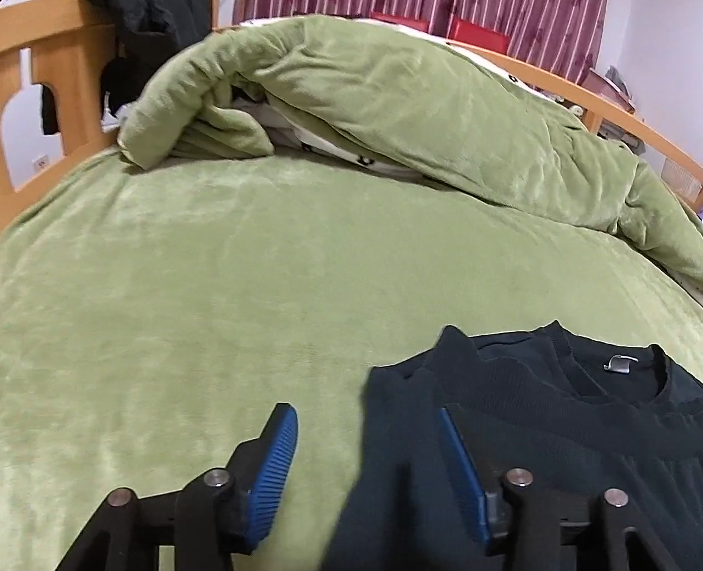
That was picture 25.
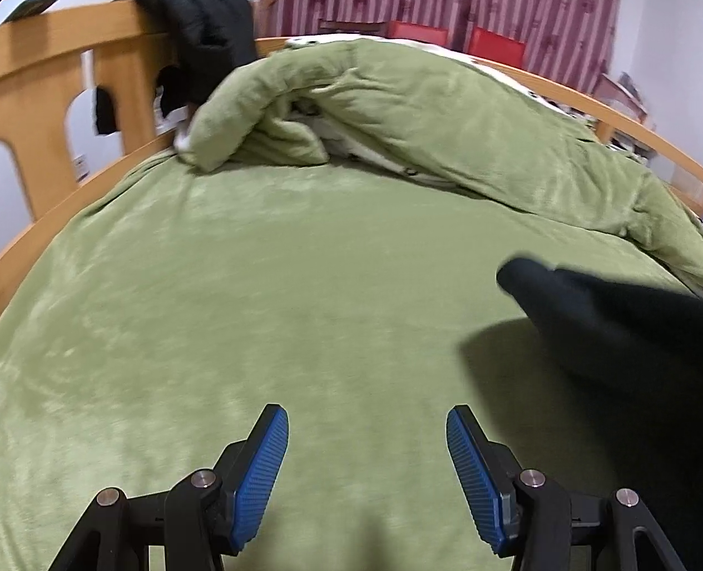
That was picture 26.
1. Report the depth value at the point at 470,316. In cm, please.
About 34.2cm.
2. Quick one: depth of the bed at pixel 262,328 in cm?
About 30.8cm.
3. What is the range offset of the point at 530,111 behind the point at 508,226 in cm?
About 14.1cm.
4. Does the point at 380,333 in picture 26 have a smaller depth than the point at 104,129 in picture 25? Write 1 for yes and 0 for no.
1
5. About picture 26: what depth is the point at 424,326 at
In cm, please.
About 32.5cm.
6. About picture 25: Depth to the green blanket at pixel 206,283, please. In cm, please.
About 28.8cm.
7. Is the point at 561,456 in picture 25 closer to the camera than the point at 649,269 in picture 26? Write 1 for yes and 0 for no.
1
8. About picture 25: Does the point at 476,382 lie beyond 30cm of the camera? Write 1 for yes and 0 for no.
0
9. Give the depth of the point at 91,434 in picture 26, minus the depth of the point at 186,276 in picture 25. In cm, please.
-9.3cm.
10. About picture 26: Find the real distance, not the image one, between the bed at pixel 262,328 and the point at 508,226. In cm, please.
About 41.5cm.
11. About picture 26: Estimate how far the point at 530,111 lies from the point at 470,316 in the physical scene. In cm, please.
About 61.8cm.
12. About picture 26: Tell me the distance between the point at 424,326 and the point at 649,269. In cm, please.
About 54.4cm.
